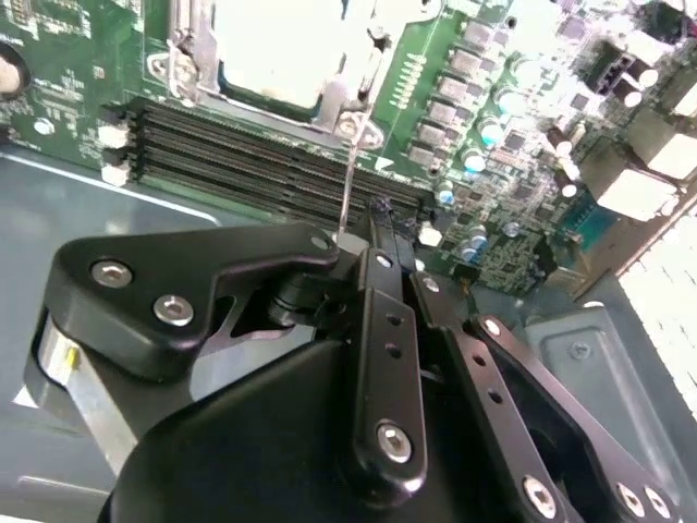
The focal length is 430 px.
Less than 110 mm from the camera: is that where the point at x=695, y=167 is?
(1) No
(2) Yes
1
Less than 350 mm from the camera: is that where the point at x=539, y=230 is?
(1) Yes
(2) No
1
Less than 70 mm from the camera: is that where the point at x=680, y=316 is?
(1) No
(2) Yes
1
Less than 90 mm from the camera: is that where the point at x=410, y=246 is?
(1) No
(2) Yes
1
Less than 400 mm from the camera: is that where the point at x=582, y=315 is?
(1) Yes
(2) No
1
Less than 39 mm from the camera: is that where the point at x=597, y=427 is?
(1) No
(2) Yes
1
